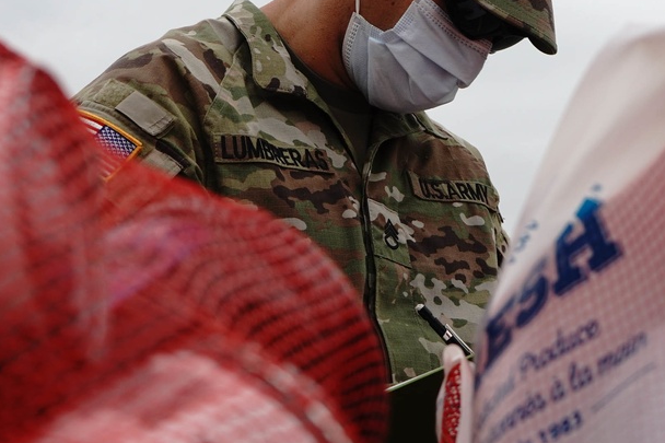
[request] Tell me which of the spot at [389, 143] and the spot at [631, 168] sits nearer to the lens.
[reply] The spot at [631, 168]
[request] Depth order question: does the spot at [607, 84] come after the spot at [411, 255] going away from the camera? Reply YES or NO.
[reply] NO
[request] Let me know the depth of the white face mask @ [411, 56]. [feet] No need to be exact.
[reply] 5 ft
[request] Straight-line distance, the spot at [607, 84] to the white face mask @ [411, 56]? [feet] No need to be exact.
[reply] 2 ft
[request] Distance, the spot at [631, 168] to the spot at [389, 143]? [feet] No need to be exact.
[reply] 2 ft
